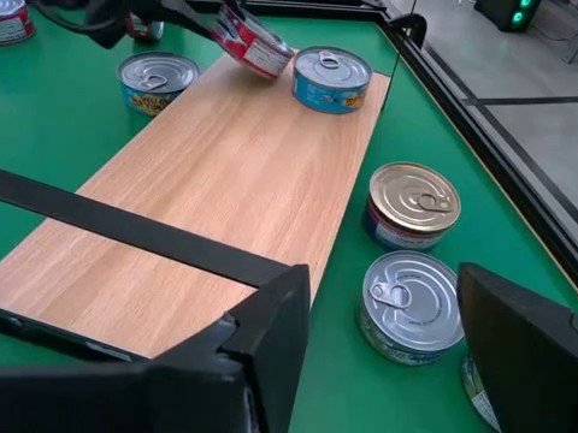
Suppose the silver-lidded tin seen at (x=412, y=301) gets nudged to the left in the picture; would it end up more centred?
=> Yes
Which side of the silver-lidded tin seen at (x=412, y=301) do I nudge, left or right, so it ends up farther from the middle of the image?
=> Left
